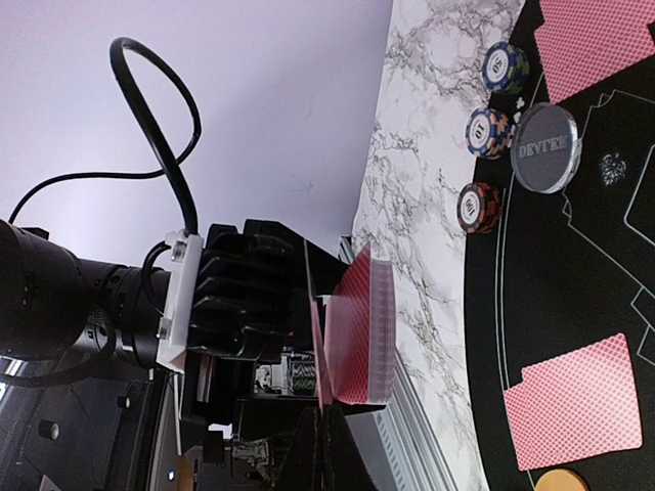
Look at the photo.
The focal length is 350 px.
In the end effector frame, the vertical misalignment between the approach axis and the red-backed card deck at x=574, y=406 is 6.7 centimetres down.
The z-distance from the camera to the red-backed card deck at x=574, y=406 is 15.5 centimetres.
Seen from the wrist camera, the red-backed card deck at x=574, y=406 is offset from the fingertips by 15.0 centimetres right.
